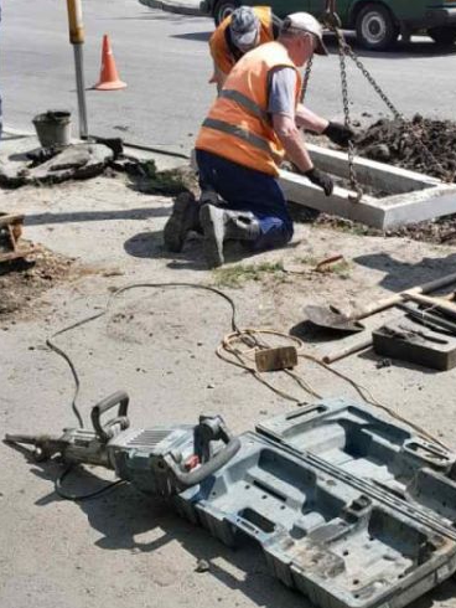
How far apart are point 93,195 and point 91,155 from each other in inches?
21.3

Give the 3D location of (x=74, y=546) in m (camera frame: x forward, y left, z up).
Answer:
(3.77, 0.50, -0.79)

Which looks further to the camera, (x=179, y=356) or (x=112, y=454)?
(x=179, y=356)

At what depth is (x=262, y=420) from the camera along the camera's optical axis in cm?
438

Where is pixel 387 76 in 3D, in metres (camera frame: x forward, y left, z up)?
(12.42, -1.77, 2.53)

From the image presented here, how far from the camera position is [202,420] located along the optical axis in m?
3.93

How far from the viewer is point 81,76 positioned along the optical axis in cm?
920

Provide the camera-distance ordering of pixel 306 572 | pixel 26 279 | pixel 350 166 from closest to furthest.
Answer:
pixel 306 572 → pixel 26 279 → pixel 350 166

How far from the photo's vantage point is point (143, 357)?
17.1ft

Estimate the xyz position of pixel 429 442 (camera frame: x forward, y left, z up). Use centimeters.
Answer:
(405, -71, -49)

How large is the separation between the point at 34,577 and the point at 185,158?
581 cm

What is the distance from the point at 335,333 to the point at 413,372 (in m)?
0.51

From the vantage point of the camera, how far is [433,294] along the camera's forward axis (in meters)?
5.91

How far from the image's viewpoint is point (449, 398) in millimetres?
4762

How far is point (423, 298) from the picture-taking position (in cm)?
563

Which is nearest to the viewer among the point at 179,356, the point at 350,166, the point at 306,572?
the point at 306,572

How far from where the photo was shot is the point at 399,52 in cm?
1459

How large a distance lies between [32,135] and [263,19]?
348 centimetres

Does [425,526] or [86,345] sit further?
[86,345]

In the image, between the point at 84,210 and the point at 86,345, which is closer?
the point at 86,345

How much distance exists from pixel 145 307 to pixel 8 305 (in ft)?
2.33

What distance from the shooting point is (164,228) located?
7089 mm

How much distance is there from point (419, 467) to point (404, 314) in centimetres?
179
